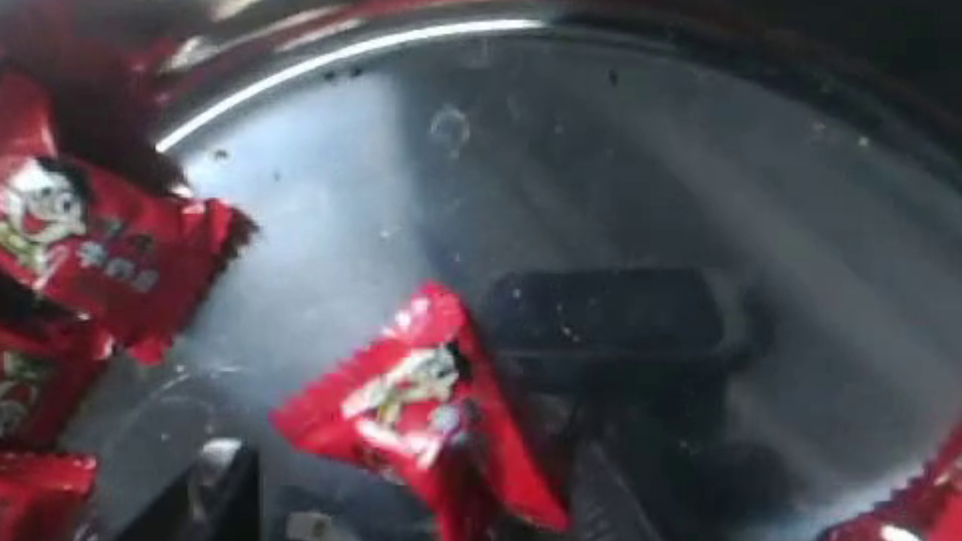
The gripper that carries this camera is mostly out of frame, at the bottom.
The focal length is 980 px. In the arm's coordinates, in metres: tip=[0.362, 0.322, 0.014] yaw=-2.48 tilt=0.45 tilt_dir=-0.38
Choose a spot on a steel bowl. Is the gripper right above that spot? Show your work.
Steel bowl: pixel (388, 34)
Where the gripper would land: (442, 488)
Gap right in the picture ≈ -0.012 m
Gap up in the picture ≈ 0.065 m
Picture right, in the arm's axes = (cos(yaw), sin(yaw)) = (cos(-2.48), sin(-2.48)) = (-0.789, -0.614)
Picture up, in the arm's axes = (-sin(yaw), cos(yaw)) = (0.614, -0.789)
Move = gap right * picture right + gap up * picture up = -0.012 * (-0.789, -0.614) + 0.065 * (0.614, -0.789) = (0.049, -0.044) m
Goal = tip + move = (0.362, 0.322) + (0.049, -0.044) = (0.411, 0.278) m
Distance to move = sqrt(0.049^2 + (-0.044)^2) = 0.066 m
Lined up (within 0.02 m)? 0.066 >= 0.02, so no
